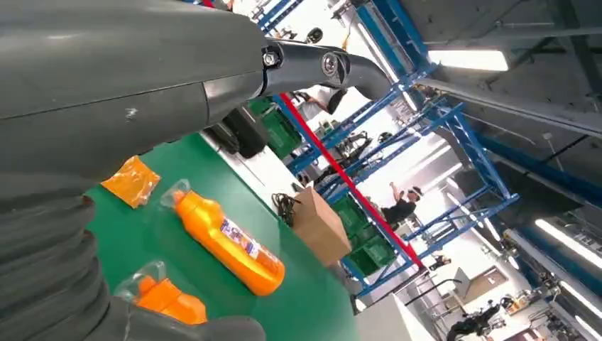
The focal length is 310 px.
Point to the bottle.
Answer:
(228, 242)

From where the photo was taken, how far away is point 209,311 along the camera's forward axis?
0.490 metres
